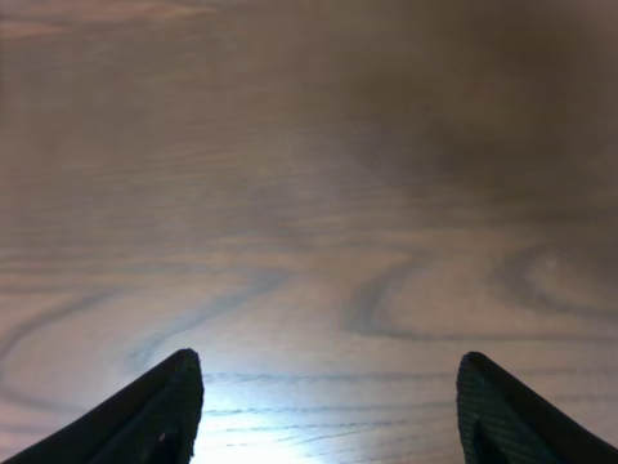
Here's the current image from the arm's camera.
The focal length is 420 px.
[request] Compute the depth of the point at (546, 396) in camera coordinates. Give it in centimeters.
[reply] 24.2 cm
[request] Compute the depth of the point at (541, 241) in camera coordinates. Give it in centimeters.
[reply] 25.0 cm
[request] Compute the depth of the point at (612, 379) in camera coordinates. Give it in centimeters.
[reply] 24.0 cm
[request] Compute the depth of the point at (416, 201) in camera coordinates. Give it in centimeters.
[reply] 25.8 cm
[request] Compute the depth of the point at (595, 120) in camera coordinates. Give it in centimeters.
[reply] 25.5 cm
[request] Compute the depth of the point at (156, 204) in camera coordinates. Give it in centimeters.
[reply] 27.1 cm
